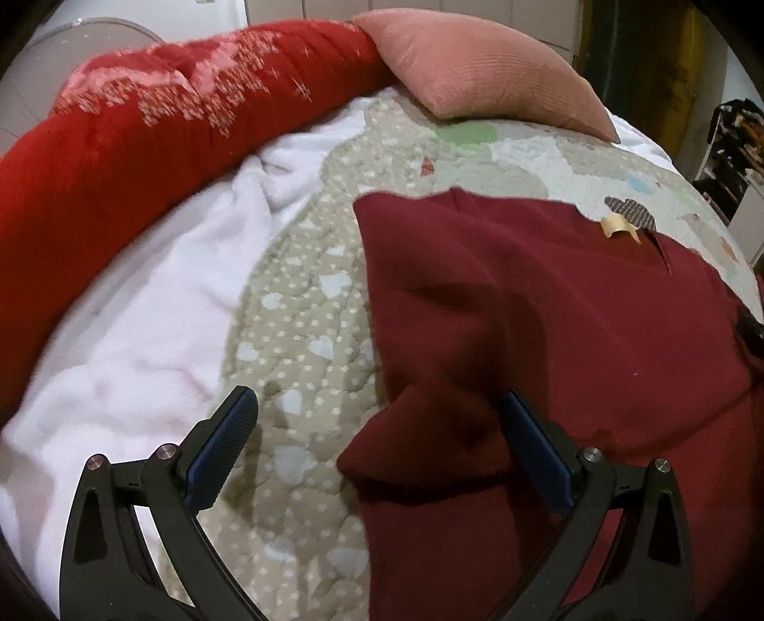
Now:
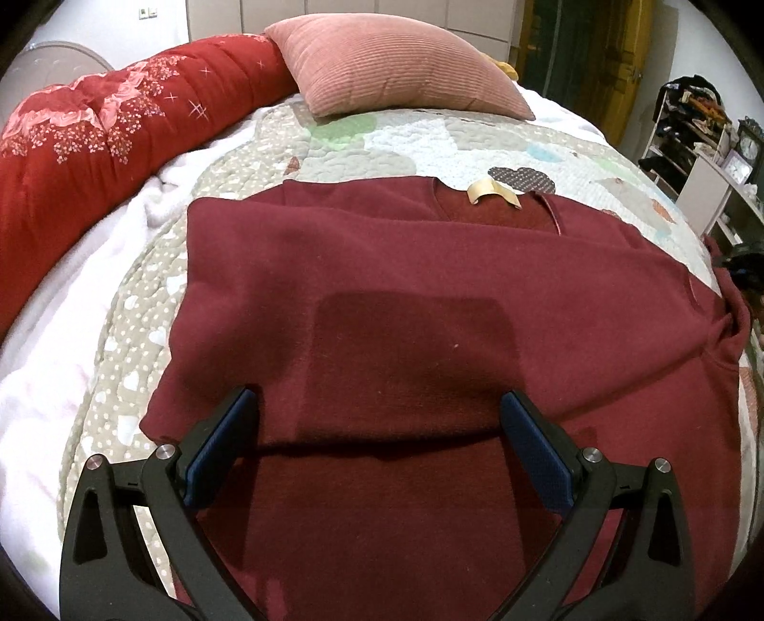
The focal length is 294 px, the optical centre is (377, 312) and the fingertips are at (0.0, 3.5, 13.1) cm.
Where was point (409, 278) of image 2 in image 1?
[599, 311]
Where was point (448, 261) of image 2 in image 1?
[616, 295]
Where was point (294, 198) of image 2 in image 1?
[467, 208]
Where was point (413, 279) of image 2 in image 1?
[601, 312]
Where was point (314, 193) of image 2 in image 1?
[479, 204]
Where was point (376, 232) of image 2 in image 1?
[560, 260]
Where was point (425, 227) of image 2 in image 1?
[591, 260]
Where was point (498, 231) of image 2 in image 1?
[640, 269]
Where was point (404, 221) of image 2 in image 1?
[573, 250]
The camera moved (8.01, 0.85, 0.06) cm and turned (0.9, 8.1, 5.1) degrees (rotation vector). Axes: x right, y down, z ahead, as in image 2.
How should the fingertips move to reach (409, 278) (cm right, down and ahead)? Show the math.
In image 1: (599, 311)
Lens distortion: too large to triangulate
Estimated depth ≈ 13.6 cm
Right of the camera = (x - centre x) * depth / focal length = (409 - 377) * 13.6 / 294 = 1.5 cm
Down from the camera = (y - centre y) * depth / focal length = (278 - 312) * 13.6 / 294 = -1.6 cm
Offset = (right, down, depth) - fingertips = (1.5, -1.6, 13.6) - (0.0, 3.5, 13.1) = (1.5, -5.1, 0.5) cm
Between the fingers? no
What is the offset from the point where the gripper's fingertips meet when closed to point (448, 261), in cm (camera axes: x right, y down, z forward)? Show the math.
In image 1: (616, 295)
Lens distortion: too large to triangulate
Estimated depth ≈ 14.8 cm
Right of the camera ≈ 3.7 cm
Down from the camera ≈ -2.7 cm
Offset = (right, down, depth) - fingertips = (3.7, -2.7, 14.8) - (0.0, 3.5, 13.1) = (3.7, -6.2, 1.7) cm
Between the fingers? no
